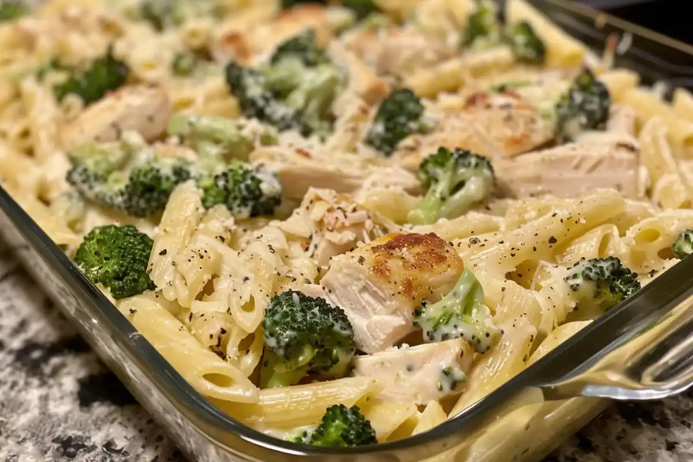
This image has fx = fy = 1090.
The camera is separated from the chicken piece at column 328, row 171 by 427 millimeters.
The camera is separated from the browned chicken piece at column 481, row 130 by 448 millimeters.
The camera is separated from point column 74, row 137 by 470 millimeters.
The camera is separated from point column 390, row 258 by 362 millimeters.
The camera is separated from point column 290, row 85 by 498 millimeters.
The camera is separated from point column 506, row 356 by 351 millimeters.
